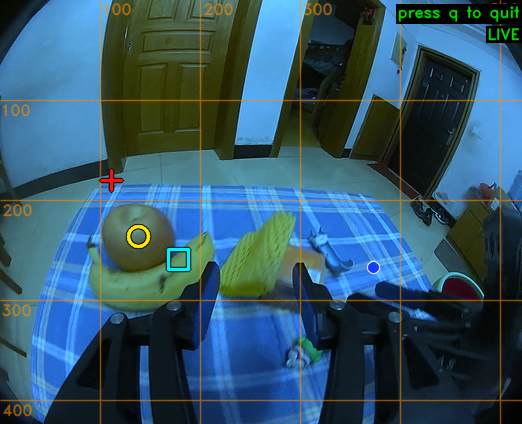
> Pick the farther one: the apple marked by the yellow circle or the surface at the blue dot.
The more distant is the surface at the blue dot.
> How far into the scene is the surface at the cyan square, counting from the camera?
6.5 in or so.
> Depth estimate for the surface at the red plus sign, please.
I'd say 43.9 in.
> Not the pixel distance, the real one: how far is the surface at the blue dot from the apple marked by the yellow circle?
Roughly 11.1 in in a straight line.
